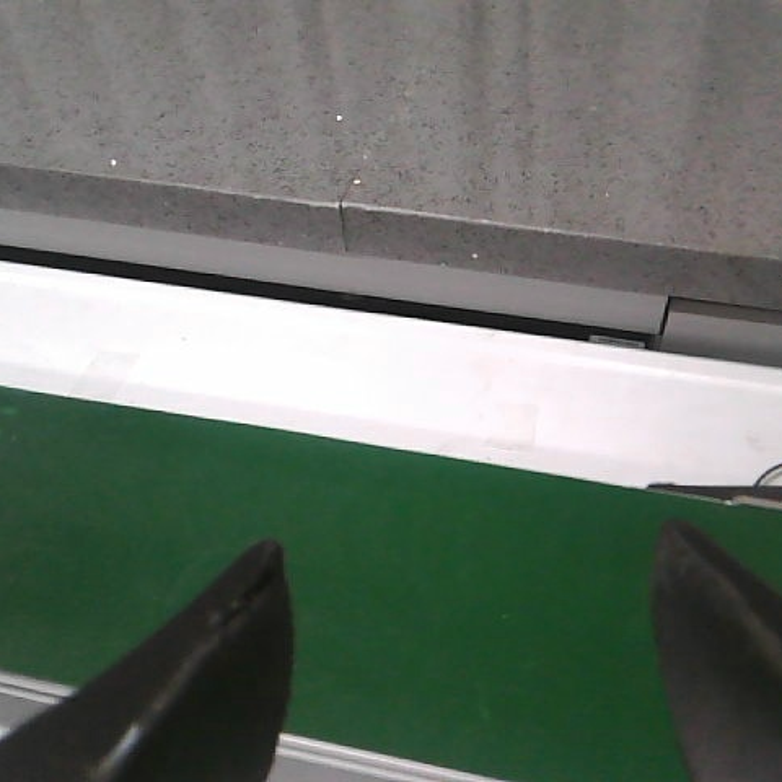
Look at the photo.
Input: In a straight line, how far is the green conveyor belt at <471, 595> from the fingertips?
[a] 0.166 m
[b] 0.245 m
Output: [b] 0.245 m
